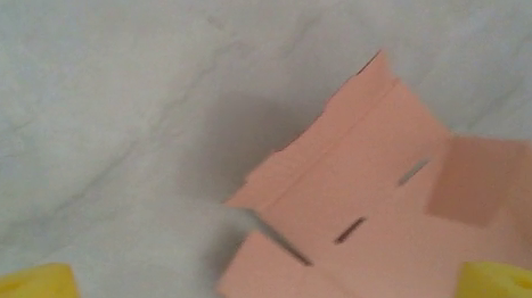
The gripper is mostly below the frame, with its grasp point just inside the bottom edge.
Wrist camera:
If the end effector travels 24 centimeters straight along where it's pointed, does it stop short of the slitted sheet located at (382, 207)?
nope
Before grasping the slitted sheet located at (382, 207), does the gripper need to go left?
nope
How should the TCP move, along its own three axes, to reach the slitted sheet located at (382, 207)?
right 6.3 centimeters; down 7.4 centimeters; forward 12.3 centimeters
